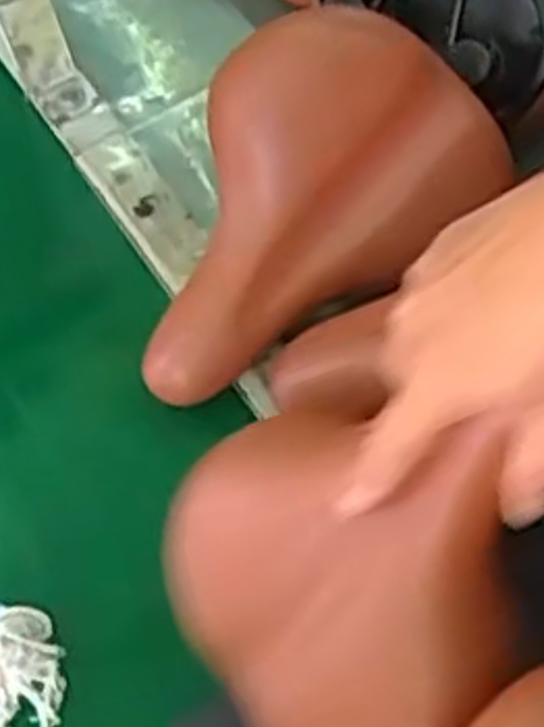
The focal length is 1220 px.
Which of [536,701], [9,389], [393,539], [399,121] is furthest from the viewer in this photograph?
[9,389]

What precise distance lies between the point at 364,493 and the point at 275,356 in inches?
9.18

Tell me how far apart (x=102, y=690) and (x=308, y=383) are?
47.6 cm

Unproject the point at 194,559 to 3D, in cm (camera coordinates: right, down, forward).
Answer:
(-3.7, 9.5, 59.8)

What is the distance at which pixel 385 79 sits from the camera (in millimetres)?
676

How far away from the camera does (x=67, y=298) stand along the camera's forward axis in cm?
110.8

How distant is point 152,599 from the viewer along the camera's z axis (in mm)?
1093

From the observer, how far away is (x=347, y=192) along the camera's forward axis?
69.3cm

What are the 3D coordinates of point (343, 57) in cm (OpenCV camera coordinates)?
(4.0, -17.1, 67.4)

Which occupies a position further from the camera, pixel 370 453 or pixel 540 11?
pixel 540 11

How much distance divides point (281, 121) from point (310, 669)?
295mm

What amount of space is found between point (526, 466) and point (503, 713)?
99 mm

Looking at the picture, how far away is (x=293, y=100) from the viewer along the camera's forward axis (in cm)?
67.3

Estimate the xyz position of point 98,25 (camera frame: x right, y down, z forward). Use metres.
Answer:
(-0.128, -0.250, 0.908)

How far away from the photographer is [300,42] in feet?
2.219

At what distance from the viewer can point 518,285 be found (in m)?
0.448

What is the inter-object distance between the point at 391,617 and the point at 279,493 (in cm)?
7.8

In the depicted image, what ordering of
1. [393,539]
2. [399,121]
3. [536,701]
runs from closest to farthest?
[536,701] < [393,539] < [399,121]

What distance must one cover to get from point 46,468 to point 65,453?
0.020m

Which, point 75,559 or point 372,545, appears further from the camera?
point 75,559

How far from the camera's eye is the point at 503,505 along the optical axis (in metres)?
0.515

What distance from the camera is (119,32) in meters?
0.917

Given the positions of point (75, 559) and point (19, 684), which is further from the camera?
point (75, 559)
